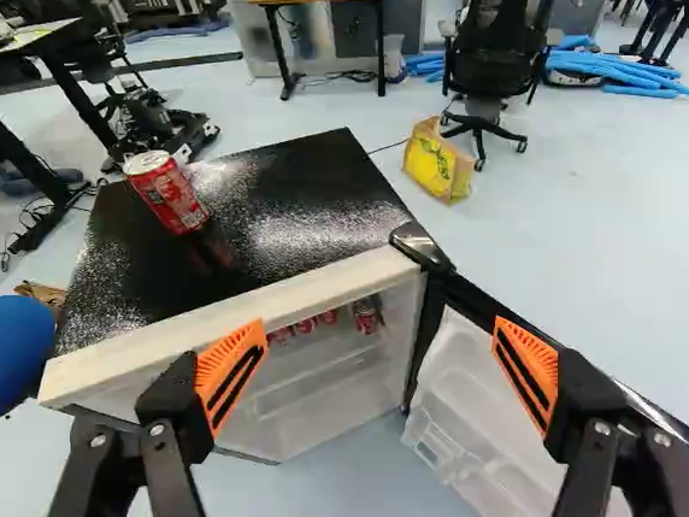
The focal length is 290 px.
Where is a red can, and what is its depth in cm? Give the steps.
Position in the image: (170, 194)
Opposite edges: (148, 205), (187, 176)
Apparent size = √((187 - 148)² + (205 - 176)²) = 49 px
True size ≈ 6.0 cm
Depth = focal length × true size / apparent size = 290 × 6.0 / 49 = 35.5 cm
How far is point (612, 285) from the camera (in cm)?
127.2
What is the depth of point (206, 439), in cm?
12.0
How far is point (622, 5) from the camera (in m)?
3.998
